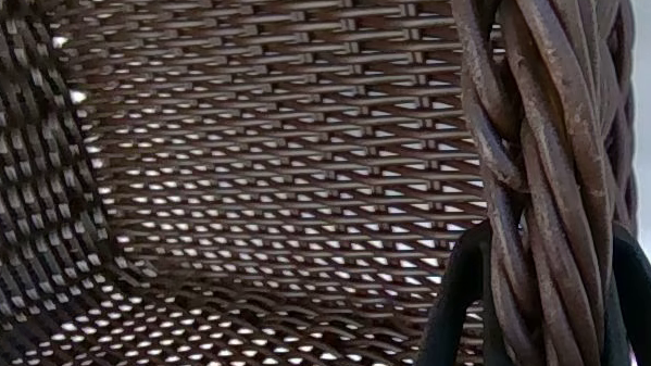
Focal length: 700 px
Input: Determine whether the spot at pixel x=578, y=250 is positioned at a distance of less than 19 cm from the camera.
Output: yes
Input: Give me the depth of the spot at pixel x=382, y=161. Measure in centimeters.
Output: 27.4
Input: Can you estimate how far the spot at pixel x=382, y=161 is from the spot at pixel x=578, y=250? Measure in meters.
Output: 0.175
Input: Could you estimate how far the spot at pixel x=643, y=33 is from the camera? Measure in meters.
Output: 0.228
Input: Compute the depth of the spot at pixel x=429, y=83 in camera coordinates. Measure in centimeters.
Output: 25.5
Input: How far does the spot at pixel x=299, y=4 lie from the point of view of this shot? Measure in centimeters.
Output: 27.8
